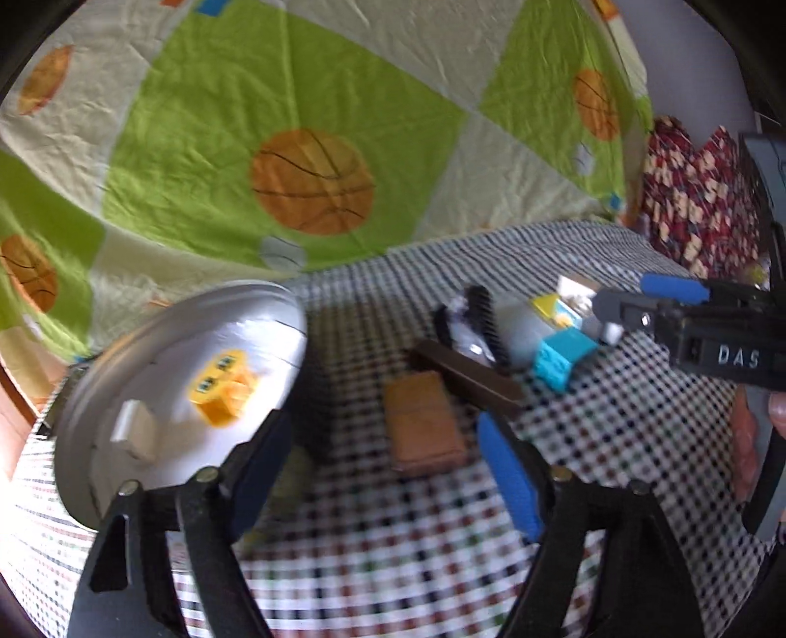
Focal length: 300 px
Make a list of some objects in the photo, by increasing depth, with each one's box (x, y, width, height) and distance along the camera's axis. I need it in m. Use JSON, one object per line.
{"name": "orange rectangular block", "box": [384, 371, 84, 106], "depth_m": 0.170}
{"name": "cyan toy block", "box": [533, 327, 65, 66], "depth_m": 0.187}
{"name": "dark brown bar", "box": [410, 340, 114, 79], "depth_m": 0.194}
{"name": "yellow toy block", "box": [189, 350, 68, 77], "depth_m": 0.195}

